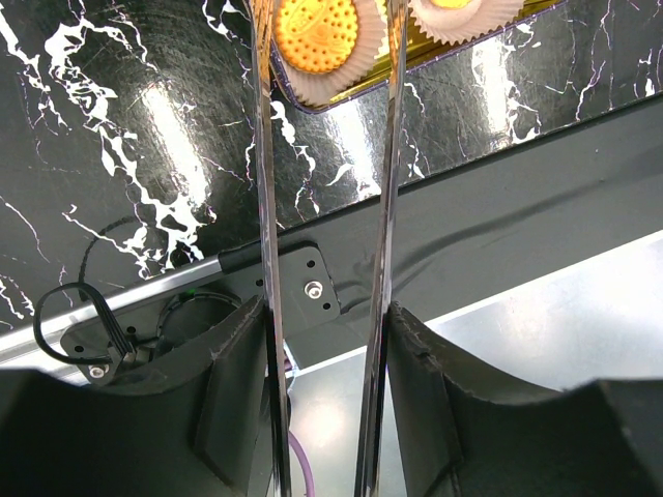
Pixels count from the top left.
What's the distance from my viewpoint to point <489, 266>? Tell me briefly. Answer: Roughly 0.345 m.
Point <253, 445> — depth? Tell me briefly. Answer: About 0.118 m from the camera.
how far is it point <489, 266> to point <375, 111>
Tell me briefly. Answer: Around 0.166 m.
